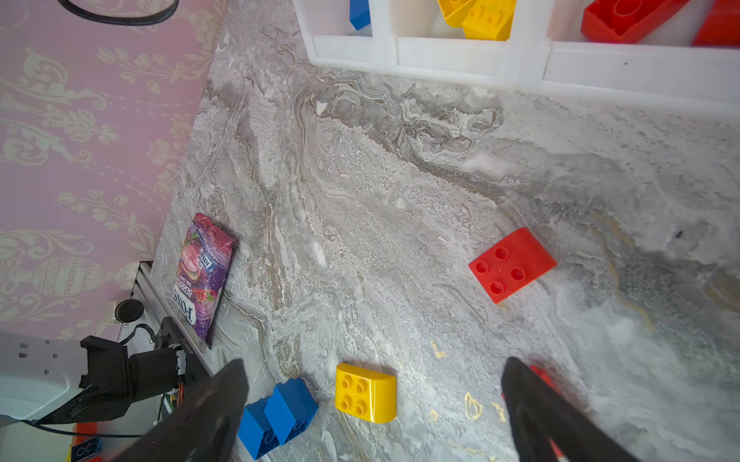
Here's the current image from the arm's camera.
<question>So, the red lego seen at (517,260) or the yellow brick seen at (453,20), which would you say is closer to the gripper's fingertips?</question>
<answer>the red lego</answer>
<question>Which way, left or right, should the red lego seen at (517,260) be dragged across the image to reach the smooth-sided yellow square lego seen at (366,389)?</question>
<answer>left</answer>
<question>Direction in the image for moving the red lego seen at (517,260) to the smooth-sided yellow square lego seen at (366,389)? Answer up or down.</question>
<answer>down</answer>
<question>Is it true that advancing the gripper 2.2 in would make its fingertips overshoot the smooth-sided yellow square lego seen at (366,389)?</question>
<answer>no</answer>
